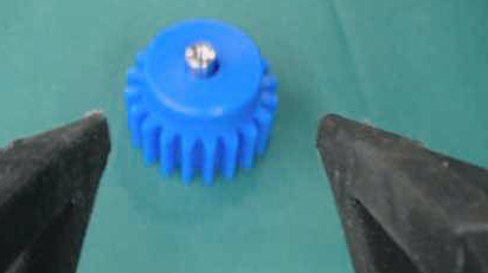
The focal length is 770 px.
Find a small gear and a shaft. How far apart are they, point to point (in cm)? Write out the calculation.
Small gear: at (200, 103), depth ≈ 30.1 cm
Shaft: at (201, 56), depth ≈ 30.6 cm
Difference across the image ≈ 1.9 cm
Depth difference = 30.6 − 30.1 = 0.5 cm
Total distance = √(difference across the image² + depth difference²) = √(1.9² + 0.5²) = 2.0 cm
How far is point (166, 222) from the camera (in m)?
0.321
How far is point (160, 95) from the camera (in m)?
0.303
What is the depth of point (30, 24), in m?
0.375
